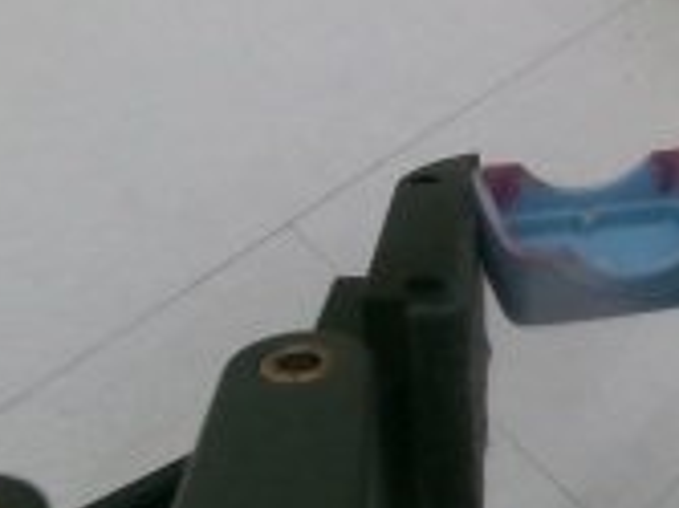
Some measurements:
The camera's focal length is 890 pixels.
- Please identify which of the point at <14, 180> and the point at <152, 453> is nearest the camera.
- The point at <152, 453> is nearer the lens.
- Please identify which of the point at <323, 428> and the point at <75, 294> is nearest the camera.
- The point at <323, 428> is nearer the lens.
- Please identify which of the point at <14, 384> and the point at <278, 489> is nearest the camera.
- The point at <278, 489> is nearer the lens.
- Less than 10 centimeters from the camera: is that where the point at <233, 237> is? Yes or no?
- No.
